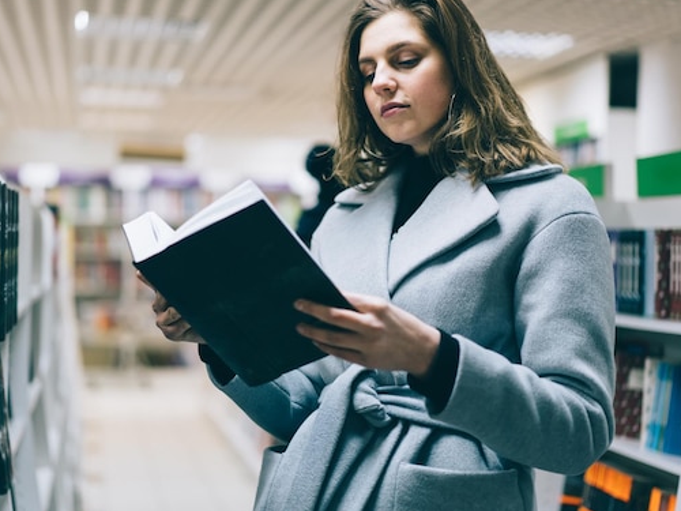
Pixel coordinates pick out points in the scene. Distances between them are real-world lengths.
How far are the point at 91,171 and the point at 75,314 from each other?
5.60 feet

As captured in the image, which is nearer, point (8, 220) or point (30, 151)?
point (8, 220)

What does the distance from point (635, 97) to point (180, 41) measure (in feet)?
12.6

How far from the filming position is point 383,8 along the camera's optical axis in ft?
4.62

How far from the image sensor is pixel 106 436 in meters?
6.95

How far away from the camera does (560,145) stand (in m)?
7.52

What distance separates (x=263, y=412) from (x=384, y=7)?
68 cm

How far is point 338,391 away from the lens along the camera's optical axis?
1.33m

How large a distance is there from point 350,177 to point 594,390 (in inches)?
24.1

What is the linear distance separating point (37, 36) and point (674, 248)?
220 inches

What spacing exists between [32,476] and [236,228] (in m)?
1.67

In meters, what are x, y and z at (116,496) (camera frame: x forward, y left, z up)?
(5.26, 1.35, -1.45)

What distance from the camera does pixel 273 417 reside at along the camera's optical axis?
1429 mm

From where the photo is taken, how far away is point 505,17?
6158 millimetres

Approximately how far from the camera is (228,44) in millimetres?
7159

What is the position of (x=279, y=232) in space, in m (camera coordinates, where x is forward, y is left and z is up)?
(1.00, 0.07, 0.03)

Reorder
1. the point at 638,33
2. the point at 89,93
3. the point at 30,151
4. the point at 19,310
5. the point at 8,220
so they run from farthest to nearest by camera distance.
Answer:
the point at 30,151, the point at 89,93, the point at 638,33, the point at 19,310, the point at 8,220

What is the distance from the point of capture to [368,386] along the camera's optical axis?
4.35ft

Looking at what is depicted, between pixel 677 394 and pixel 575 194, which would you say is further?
pixel 677 394

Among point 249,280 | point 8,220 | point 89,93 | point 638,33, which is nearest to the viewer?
point 249,280

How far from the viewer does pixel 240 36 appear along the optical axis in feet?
22.7

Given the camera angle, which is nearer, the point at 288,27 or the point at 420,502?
the point at 420,502

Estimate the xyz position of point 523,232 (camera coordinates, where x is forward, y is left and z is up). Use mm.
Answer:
(1241, -257, 33)
